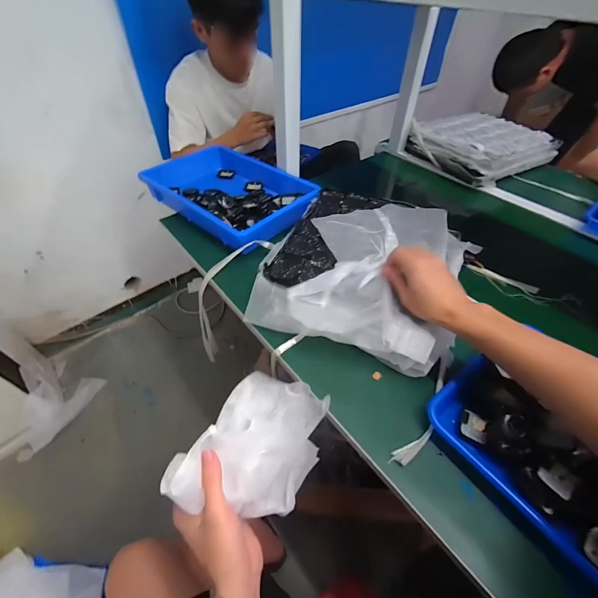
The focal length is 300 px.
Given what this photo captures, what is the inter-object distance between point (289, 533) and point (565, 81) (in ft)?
5.909

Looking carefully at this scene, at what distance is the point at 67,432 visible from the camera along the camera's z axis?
3.426 ft

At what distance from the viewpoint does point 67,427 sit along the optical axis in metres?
1.047

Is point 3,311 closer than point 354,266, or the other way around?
point 354,266

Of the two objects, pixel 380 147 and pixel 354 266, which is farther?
pixel 380 147

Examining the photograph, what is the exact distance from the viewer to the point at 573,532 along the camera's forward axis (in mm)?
299

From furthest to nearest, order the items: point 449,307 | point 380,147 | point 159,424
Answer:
point 159,424 > point 380,147 > point 449,307

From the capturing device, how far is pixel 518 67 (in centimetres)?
111.6

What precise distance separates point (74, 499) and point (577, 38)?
7.419ft

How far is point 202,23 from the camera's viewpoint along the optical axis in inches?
31.07

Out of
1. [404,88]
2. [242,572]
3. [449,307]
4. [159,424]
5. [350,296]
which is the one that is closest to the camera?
[242,572]

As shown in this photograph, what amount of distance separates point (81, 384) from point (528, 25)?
239.7cm

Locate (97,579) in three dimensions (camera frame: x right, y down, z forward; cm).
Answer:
(-39.9, 55.6, 59.3)

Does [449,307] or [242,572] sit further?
[449,307]

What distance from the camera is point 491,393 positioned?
0.385 m

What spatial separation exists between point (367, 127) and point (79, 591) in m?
1.947

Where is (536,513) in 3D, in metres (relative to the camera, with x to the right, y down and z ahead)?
(0.241, 0.218, 0.304)

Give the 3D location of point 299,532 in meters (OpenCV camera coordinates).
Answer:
(0.002, 0.681, 0.872)

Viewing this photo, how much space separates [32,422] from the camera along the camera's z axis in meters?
0.968

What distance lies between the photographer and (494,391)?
38.3 centimetres

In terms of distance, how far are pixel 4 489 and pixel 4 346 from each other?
46.0 centimetres

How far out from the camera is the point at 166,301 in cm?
141.6

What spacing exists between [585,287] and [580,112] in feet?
3.166
